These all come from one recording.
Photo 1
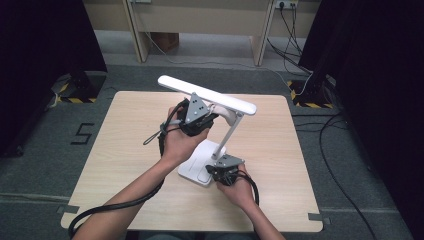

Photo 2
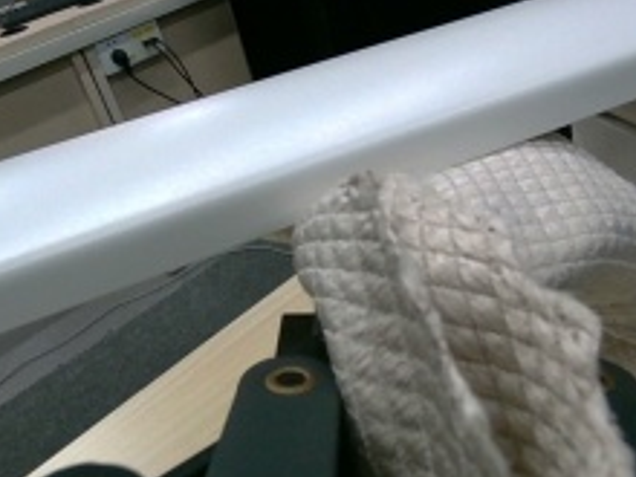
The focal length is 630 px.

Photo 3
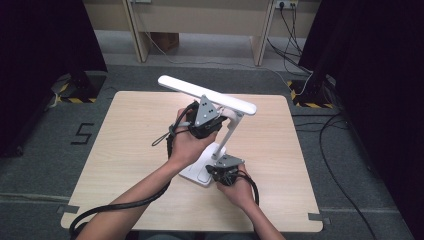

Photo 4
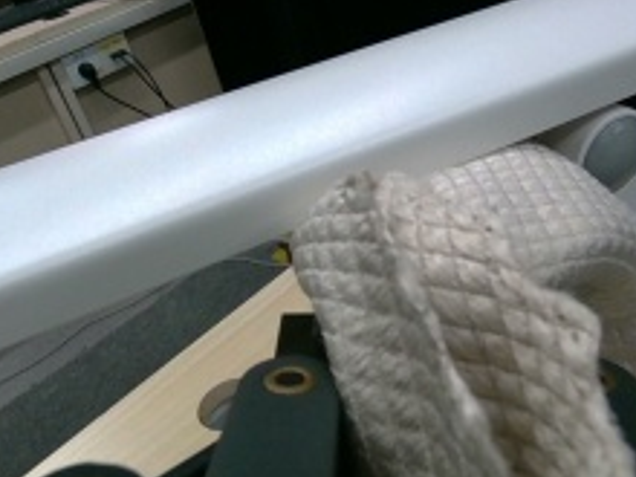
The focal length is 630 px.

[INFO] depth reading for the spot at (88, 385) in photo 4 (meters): 1.6
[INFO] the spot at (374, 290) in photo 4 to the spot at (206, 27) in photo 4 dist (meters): 1.5
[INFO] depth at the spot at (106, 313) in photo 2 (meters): 1.8
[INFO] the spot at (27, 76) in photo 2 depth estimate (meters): 1.5
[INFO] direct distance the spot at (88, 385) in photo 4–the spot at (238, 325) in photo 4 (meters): 1.2
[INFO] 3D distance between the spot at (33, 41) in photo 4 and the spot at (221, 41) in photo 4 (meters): 0.4
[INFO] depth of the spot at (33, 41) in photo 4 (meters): 1.5
